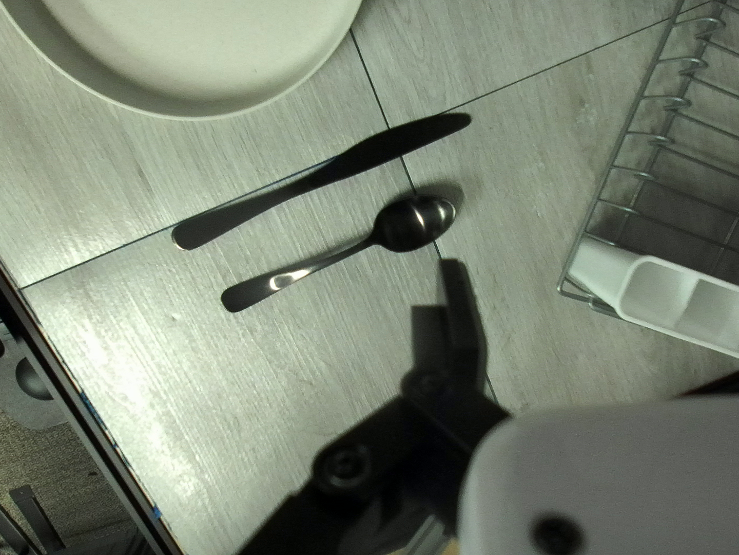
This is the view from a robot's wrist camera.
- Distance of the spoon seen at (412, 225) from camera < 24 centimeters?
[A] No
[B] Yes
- A
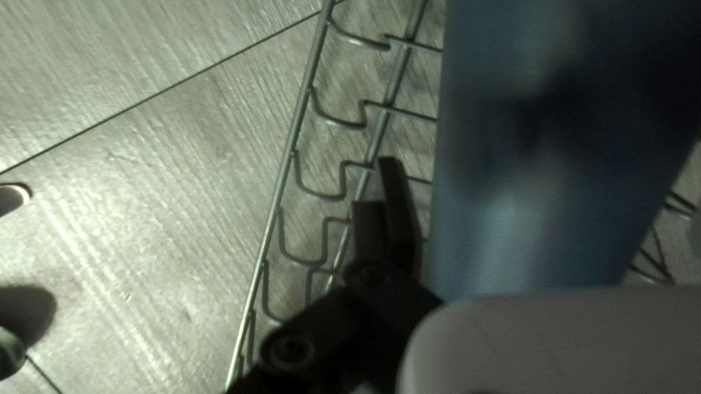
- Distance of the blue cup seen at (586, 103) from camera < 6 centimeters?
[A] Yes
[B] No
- B
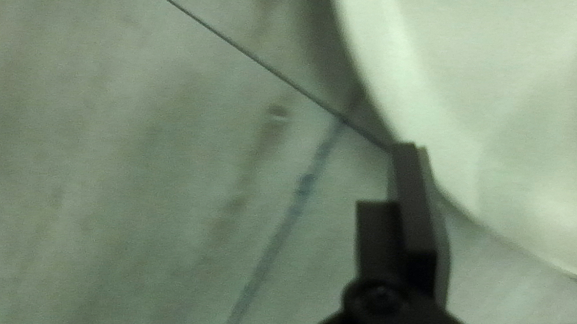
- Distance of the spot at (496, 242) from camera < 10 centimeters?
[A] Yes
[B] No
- B
